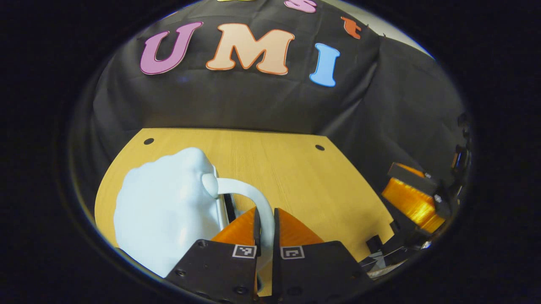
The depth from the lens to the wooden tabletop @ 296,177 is 18.7 in.
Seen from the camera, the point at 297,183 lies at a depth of 17.8 in.
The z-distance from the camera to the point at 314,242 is 2.9 in.
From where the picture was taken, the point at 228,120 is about 23.1 in away.
